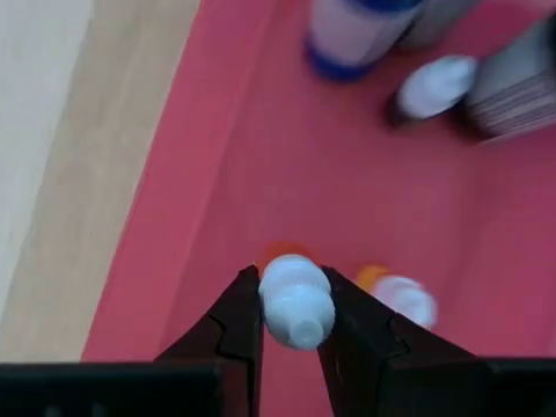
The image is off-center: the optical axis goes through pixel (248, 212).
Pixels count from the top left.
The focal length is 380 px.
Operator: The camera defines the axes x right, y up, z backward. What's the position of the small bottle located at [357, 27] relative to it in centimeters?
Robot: (3.7, 6.3, -12.6)
